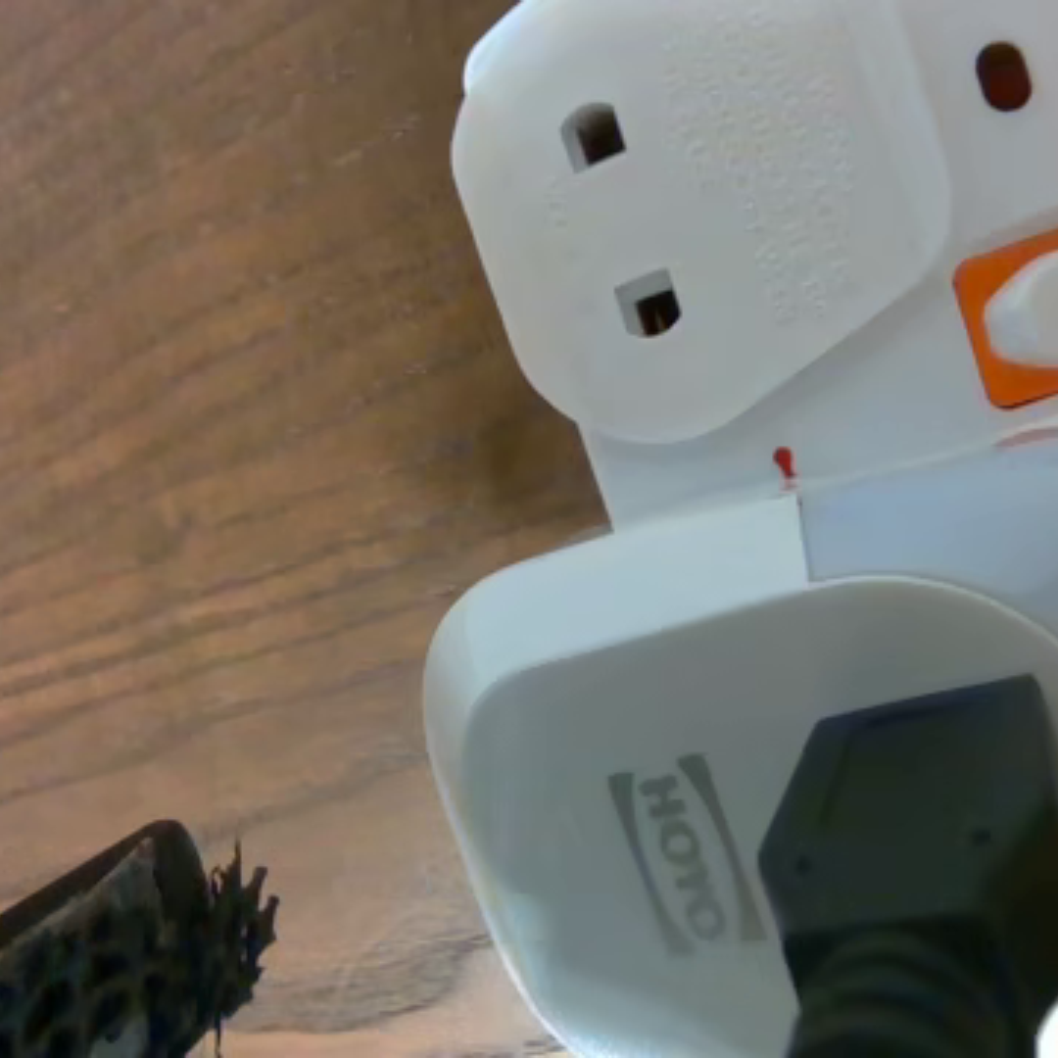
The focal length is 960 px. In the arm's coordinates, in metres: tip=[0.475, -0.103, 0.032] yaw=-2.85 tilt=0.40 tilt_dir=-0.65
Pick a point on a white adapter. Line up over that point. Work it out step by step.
White adapter: pixel (815, 195)
Where the gripper would land: (650, 873)
Gap right in the picture ≈ 0.015 m
Gap up in the picture ≈ 0.067 m
Picture right, in the arm's axes = (cos(yaw), sin(yaw)) = (cos(-2.85), sin(-2.85)) = (-0.958, -0.287)
Picture up, in the arm's axes = (-sin(yaw), cos(yaw)) = (0.287, -0.958)
Move = gap right · picture right + gap up · picture up = 0.015 · (-0.958, -0.287) + 0.067 · (0.287, -0.958) = (0.005, -0.068) m
New position = tip + move = (0.475, -0.103) + (0.005, -0.068) = (0.480, -0.171) m
Distance to move = √(0.005² + (-0.068)²) = 0.068 m
Lined up before the move (within 0.02 m)? 0.068 ≥ 0.02, so no
